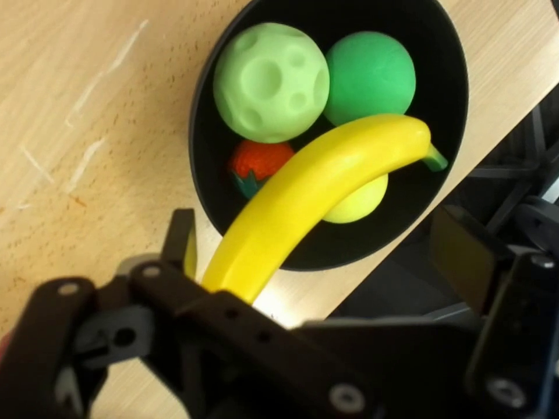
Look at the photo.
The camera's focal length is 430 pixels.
Q: Does the surface at column 548, row 278 appear closer to the camera than the surface at column 25, row 190 in this picture? Return a boolean.
A: true
Q: Calculate the distance from the surface at column 480, row 36 to the surface at column 335, row 88. Measure in inches. Number only.
A: 6.0
Q: The surface at column 285, row 225 or the surface at column 480, row 36: which one is farther away from the camera?
A: surface at column 480, row 36
Q: Depth of the surface at column 100, row 82 from the viewer? Measure in inches. Number only.
A: 10.0
Q: Where along the depth axis is the surface at column 183, row 157, counting from the camera? Measure in inches. Number only.
A: 11.2
Q: Is it more than 24 inches from the camera to the surface at column 335, row 88? Return a boolean.
A: false
Q: How far is the surface at column 183, row 157 to the surface at column 100, row 82? Measure in inches. Number only.
A: 2.7
